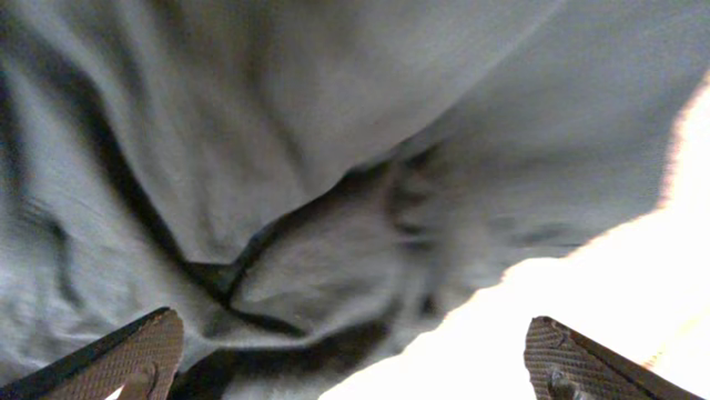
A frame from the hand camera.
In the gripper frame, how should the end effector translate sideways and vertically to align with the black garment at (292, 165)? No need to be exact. left by 2 centimetres, up by 3 centimetres
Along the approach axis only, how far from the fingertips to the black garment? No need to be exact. 5 centimetres
